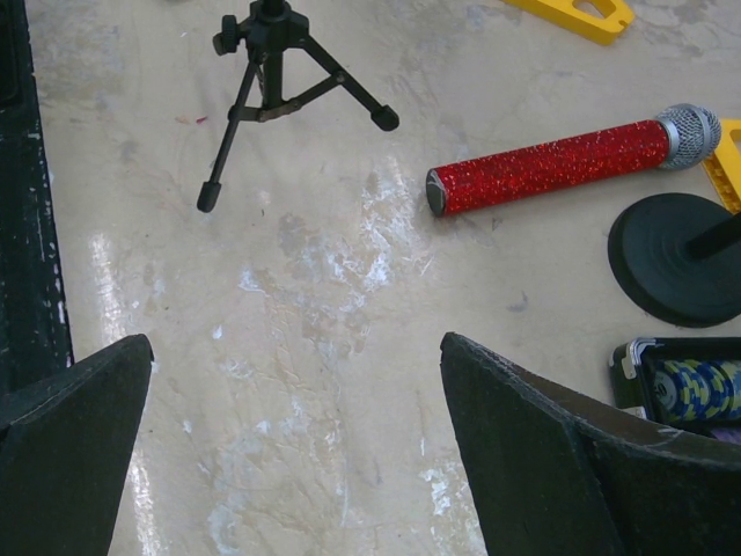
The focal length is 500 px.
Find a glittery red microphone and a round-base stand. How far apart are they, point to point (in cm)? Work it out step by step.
Glittery red microphone: pixel (669, 141), depth ≈ 38.5 cm
Round-base stand: pixel (696, 292), depth ≈ 36.8 cm
Offset across the image ≈ 11.7 cm
Depth offset = 38.5 − 36.8 = 1.7 cm
Total distance = √(offset across the image² + depth offset²) = √(11.7² + 1.7²) = 11.8 cm
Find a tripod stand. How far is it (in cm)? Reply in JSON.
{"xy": [273, 29], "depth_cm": 30.4}
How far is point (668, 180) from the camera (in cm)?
41.7
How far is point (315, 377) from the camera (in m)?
0.37
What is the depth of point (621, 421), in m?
0.08
